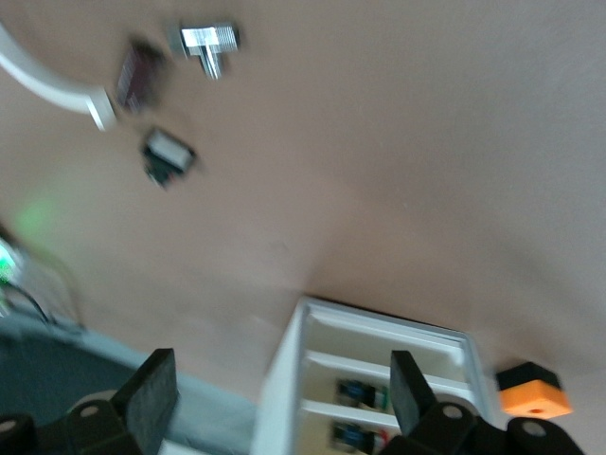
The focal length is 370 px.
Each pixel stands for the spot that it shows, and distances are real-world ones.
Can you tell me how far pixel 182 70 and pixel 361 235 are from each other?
27.1 cm

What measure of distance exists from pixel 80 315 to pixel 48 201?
310 mm

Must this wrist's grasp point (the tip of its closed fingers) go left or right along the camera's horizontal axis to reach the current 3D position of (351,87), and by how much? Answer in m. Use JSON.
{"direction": "right", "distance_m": 0.052}

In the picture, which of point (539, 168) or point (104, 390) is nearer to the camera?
point (539, 168)

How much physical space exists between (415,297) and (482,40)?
352 millimetres

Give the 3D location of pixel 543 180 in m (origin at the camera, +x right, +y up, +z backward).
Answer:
(0.246, 0.053, -0.377)

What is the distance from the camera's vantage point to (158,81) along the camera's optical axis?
0.348m

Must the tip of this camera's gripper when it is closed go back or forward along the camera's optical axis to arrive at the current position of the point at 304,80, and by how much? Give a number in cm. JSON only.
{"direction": "forward", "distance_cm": 17.0}

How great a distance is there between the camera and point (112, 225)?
509 millimetres

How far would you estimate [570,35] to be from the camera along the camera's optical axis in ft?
0.932

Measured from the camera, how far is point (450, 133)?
35.3 cm

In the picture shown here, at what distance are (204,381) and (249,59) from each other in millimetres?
758

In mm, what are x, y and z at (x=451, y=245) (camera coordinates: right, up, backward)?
(182, -18, -459)

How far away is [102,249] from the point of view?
551 millimetres

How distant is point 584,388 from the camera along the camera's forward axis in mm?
667

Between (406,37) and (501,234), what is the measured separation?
26.0 centimetres

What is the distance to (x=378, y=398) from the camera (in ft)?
1.788

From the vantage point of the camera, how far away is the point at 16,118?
1.319 feet

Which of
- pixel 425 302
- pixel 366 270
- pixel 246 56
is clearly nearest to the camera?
pixel 246 56

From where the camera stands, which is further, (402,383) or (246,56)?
(246,56)

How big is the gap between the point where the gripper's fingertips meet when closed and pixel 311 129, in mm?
263

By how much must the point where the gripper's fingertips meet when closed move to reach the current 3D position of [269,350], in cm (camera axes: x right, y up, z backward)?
(-6.1, -16.7, -54.5)

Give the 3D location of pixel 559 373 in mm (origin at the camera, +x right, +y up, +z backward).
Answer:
(448, -252, -644)

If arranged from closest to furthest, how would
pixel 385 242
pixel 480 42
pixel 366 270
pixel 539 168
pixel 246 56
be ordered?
1. pixel 480 42
2. pixel 246 56
3. pixel 539 168
4. pixel 385 242
5. pixel 366 270

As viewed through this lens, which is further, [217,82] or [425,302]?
[425,302]

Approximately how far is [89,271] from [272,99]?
1.471 feet

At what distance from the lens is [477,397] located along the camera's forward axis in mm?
523
